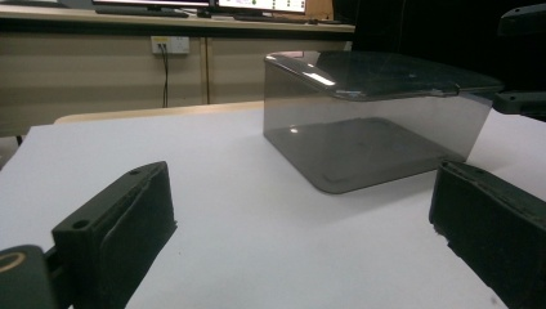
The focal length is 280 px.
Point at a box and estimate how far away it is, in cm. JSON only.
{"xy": [374, 115], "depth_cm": 23.9}
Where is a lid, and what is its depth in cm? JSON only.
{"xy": [358, 75], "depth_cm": 26.6}
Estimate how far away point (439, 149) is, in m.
0.306
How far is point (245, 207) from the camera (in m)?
0.245
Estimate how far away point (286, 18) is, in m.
1.735
